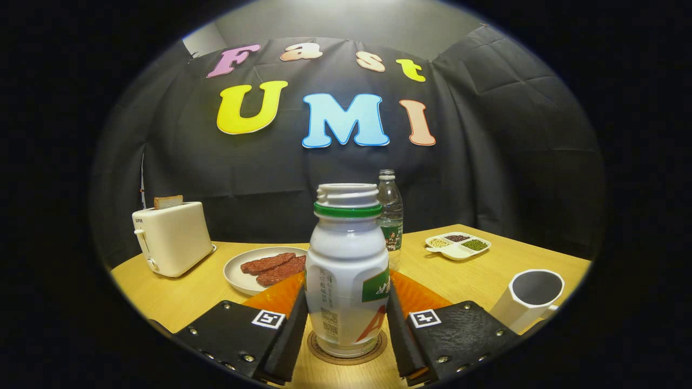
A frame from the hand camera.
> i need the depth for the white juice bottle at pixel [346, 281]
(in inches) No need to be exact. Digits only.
3
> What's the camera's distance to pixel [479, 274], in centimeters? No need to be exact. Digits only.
25
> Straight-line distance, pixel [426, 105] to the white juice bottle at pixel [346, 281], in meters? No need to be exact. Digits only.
0.99
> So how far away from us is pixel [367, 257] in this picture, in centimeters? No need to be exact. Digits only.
9
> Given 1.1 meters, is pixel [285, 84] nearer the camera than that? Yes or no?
Yes.
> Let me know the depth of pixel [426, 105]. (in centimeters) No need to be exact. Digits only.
74
